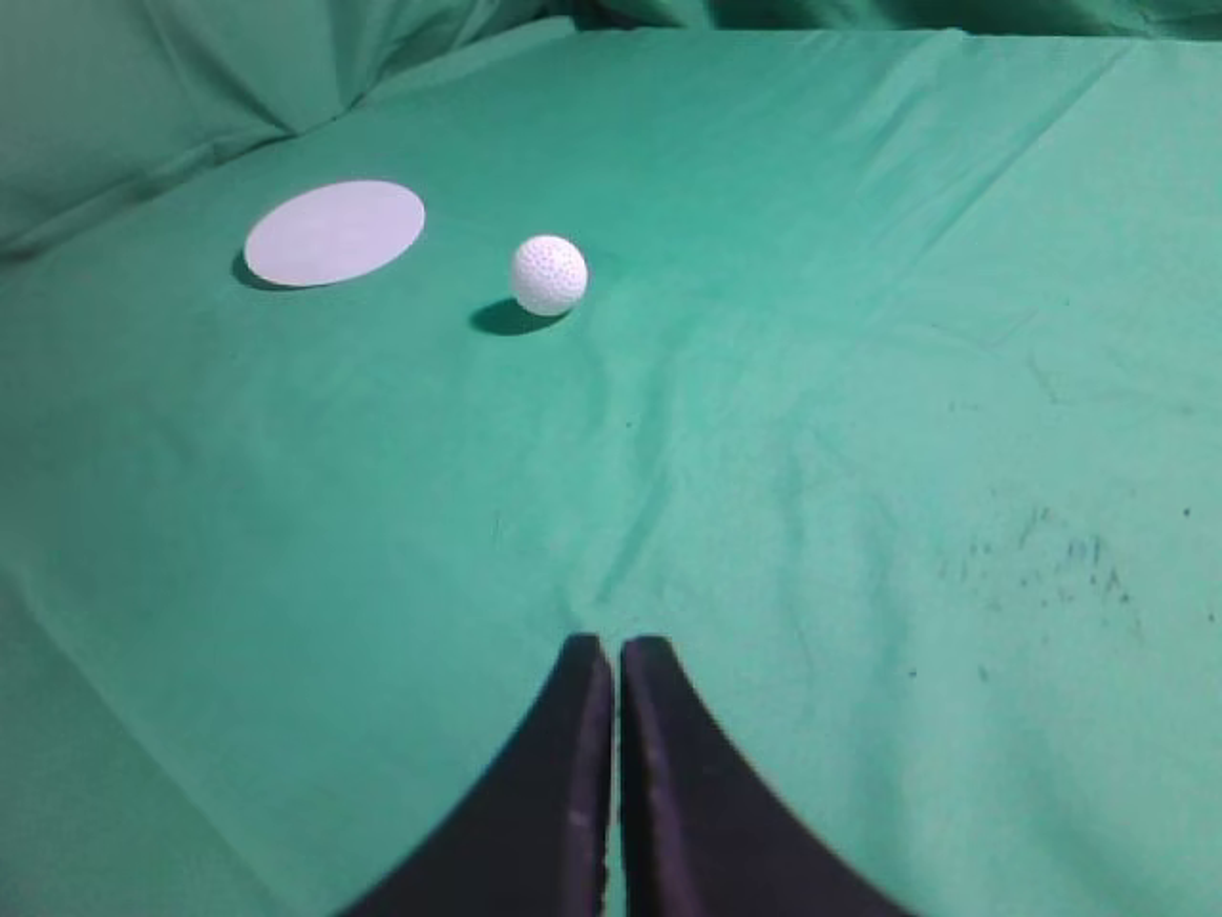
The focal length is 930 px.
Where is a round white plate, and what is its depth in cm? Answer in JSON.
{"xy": [340, 230], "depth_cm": 63.1}
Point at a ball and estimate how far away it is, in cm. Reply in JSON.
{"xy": [548, 276], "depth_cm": 46.9}
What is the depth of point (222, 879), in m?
0.276
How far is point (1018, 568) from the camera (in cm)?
30.5
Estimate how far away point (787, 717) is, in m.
0.281
